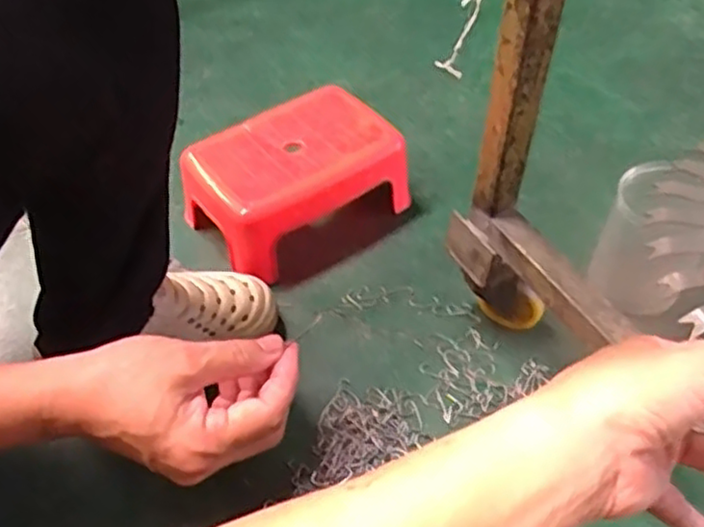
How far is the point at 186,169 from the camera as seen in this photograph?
0.84m

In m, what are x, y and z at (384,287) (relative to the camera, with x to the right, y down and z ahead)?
(0.037, 0.027, 0.804)

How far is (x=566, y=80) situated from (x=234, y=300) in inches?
27.31

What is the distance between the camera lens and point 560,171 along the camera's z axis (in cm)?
95.7

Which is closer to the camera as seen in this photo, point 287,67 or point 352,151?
point 352,151

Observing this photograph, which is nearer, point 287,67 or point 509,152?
point 509,152

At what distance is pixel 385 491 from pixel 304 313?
54.9 centimetres

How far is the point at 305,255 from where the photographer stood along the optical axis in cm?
85.7

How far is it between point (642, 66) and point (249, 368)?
1009 mm

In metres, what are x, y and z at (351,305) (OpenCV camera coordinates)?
(-0.001, 0.047, 0.791)

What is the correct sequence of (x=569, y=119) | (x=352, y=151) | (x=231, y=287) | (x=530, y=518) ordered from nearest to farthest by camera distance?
(x=530, y=518) < (x=231, y=287) < (x=352, y=151) < (x=569, y=119)

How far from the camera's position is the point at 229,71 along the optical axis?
3.714 feet

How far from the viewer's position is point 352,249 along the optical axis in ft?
2.90

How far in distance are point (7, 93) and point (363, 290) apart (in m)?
0.46

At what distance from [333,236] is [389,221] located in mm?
75

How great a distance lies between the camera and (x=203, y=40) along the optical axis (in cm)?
120.2

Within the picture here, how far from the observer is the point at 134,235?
0.59 meters

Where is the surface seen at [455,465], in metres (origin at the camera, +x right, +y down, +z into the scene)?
(0.036, 0.071, 0.249)

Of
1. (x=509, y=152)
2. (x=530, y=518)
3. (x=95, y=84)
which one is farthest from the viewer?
(x=509, y=152)

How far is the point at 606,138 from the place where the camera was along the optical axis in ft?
3.29

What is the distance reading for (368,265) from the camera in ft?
2.70

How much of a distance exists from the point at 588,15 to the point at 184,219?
0.82 meters
